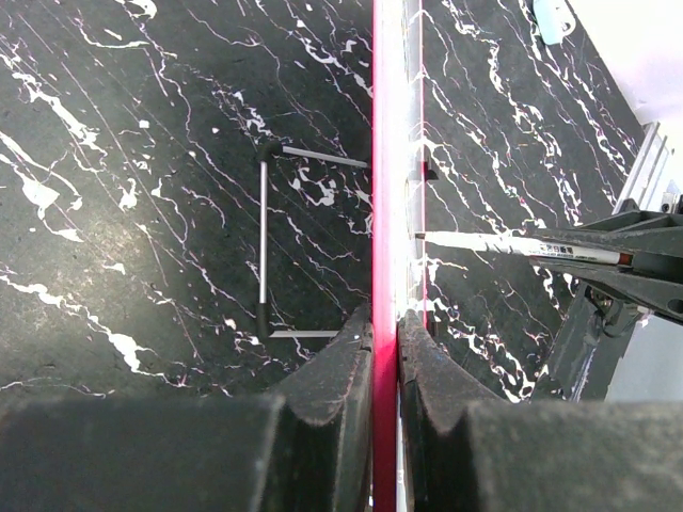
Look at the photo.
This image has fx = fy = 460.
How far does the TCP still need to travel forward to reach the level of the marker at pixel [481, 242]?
4 inches.

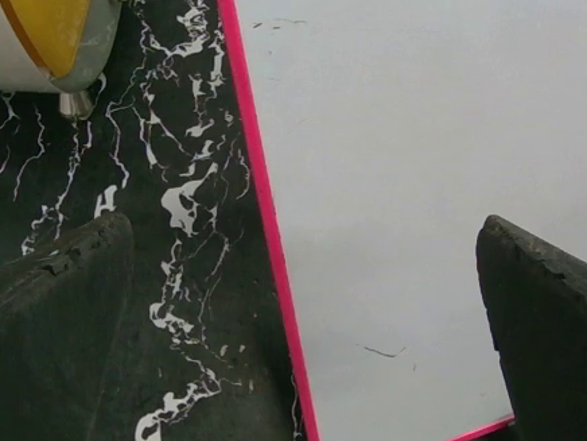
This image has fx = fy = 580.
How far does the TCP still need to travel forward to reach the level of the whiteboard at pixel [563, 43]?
5 inches.

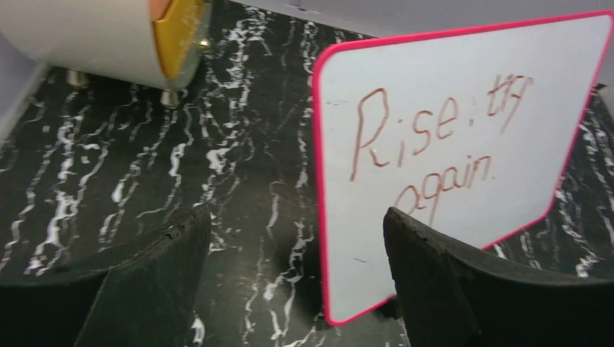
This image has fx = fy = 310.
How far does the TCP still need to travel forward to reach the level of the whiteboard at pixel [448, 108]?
6 inches.

